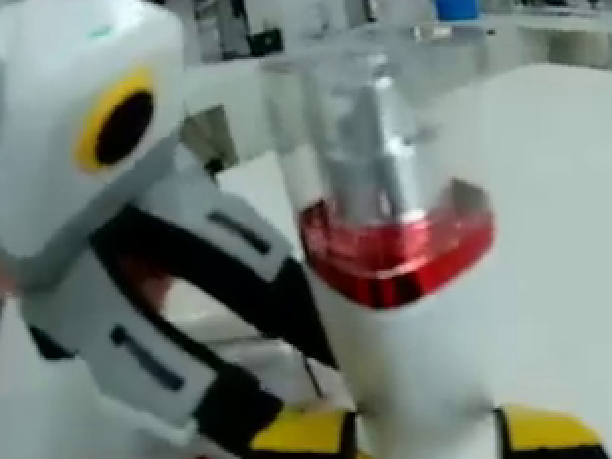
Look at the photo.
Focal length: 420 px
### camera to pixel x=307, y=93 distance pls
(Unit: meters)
0.078

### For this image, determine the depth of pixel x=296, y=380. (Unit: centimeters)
19.7

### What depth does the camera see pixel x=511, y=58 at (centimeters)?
211.3

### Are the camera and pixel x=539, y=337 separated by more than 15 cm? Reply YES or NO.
YES

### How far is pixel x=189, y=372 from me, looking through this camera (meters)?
0.123

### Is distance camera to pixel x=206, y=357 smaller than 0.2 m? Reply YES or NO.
YES

